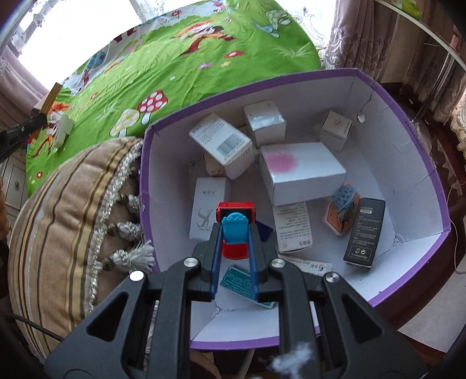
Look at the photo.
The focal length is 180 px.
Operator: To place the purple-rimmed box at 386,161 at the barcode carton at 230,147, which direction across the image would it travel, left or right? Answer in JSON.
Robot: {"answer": "left"}
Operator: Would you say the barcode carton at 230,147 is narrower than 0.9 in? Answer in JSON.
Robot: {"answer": false}
